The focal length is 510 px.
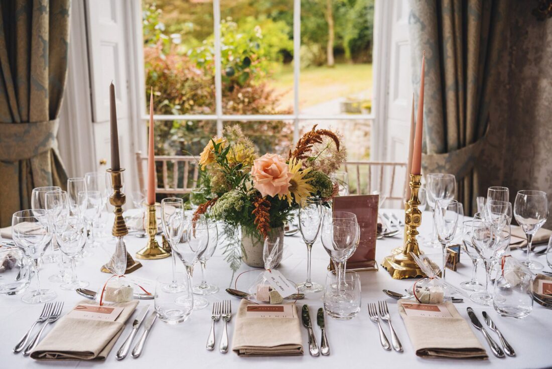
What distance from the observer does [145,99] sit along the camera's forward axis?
3592mm

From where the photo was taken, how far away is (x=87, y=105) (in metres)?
2.92

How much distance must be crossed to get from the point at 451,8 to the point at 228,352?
2300 mm

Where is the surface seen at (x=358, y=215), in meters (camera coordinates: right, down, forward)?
(0.24, 0.09, 1.48)

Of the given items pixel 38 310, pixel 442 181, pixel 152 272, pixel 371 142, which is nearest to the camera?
pixel 38 310

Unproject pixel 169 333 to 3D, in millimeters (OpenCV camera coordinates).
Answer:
(-239, 333, 1137)

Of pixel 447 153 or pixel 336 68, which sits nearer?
pixel 447 153

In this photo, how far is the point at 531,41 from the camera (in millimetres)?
2656

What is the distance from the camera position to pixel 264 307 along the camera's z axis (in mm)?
1216

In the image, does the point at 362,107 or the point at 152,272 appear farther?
the point at 362,107

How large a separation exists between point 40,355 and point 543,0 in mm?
2617

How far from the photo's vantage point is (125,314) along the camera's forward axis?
3.91ft

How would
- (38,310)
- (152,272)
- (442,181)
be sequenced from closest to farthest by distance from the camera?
(38,310) → (152,272) → (442,181)

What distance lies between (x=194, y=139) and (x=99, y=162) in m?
0.81

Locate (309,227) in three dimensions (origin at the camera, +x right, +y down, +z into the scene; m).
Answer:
(0.09, 0.11, 1.33)

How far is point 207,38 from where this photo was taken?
3717mm

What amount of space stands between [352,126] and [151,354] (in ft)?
9.02

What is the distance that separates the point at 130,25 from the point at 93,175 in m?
1.91

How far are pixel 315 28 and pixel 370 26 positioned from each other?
411mm

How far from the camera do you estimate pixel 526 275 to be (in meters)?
1.20

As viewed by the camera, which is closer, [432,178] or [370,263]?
[370,263]

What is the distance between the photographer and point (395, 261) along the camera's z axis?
4.92 ft

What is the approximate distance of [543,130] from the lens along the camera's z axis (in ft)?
8.57
